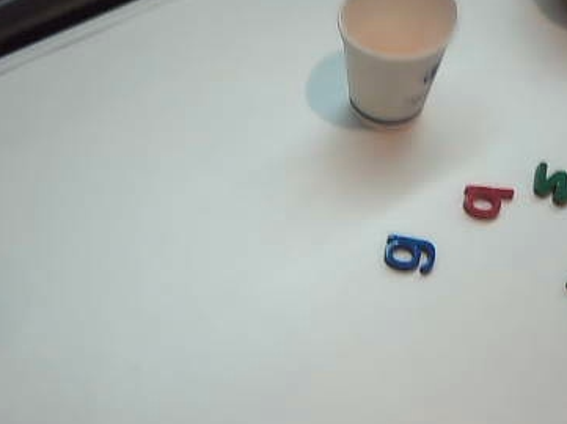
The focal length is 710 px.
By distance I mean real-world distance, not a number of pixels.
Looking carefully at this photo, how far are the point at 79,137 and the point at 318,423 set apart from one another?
26.2cm

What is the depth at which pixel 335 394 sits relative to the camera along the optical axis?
1.355ft

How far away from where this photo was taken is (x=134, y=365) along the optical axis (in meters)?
0.427

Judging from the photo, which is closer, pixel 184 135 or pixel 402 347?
pixel 402 347

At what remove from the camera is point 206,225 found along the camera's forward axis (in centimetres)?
47.2

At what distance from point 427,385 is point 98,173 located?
0.261 m

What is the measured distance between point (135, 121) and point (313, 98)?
0.129 meters

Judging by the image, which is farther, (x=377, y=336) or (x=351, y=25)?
(x=351, y=25)

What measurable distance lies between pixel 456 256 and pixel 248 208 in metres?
0.140

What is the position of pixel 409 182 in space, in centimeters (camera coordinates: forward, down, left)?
(48.3, -2.0, -8.5)

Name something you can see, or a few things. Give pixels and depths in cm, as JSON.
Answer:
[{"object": "darker red letter", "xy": [489, 200], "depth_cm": 47.2}]

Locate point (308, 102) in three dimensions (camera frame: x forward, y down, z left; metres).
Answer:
(0.519, -0.079, -0.018)

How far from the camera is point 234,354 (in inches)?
16.84

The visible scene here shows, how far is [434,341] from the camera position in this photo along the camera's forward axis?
0.427 meters

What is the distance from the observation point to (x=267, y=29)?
0.555 meters

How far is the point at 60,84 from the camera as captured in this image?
0.536 metres

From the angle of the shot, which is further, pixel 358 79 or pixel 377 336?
pixel 358 79

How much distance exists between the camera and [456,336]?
0.428 meters
